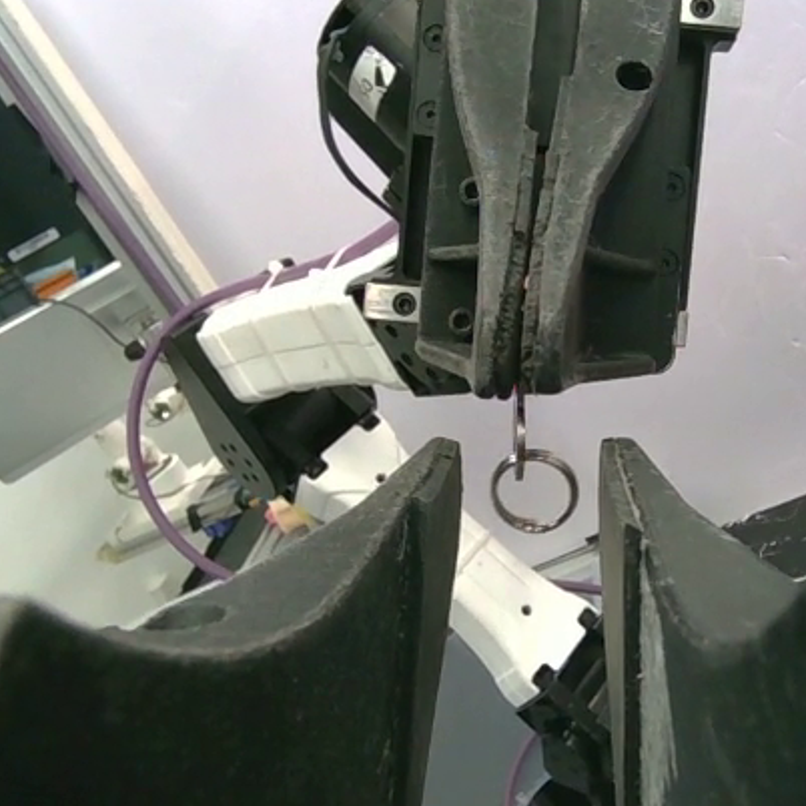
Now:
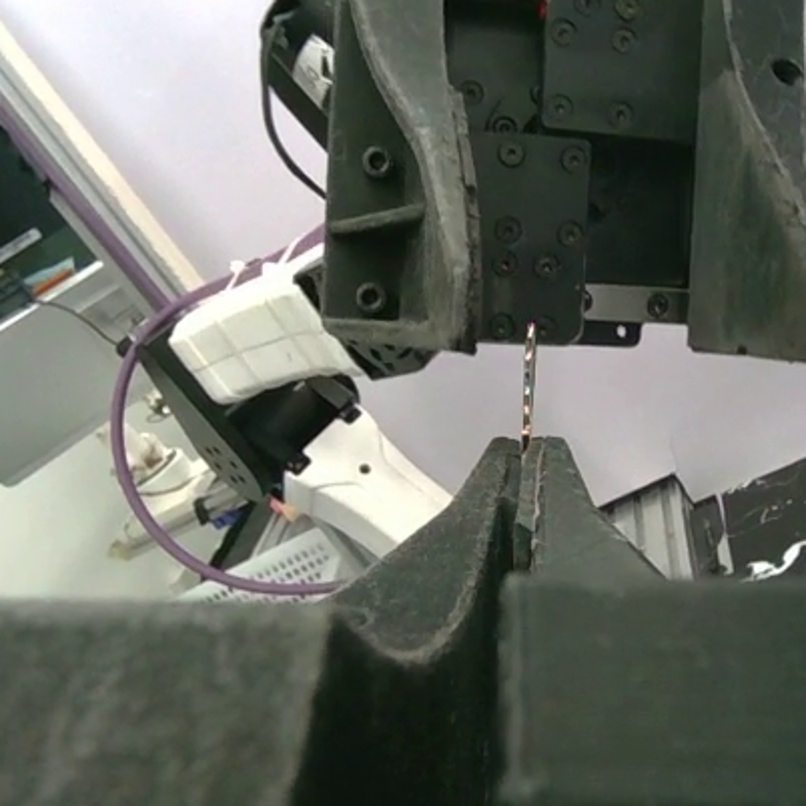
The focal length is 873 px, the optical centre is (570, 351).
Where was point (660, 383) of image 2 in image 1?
[670, 411]
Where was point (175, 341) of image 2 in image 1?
[203, 336]
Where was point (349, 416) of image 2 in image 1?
[368, 423]
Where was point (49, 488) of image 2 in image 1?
[38, 488]
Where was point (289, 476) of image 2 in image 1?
[305, 479]
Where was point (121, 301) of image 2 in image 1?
[134, 304]
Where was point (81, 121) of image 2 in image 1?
[111, 126]
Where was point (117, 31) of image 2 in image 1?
[153, 40]
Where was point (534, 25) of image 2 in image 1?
moved
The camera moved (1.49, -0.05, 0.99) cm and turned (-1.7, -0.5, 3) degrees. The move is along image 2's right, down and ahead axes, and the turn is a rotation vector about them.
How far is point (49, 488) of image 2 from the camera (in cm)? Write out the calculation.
In image 1: (38, 488)
Lens distortion: small
With the camera's turn undone = (38, 488) rotated by (1.7, 0.5, -3) degrees = (58, 488)
Disparity in x = 58 - 49 = 9 px, too small to triangulate
Depth ≈ 226.3 cm
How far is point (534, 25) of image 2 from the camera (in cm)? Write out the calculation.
In image 1: it moved, so can't triangulate
Depth ≈ 20.1 cm
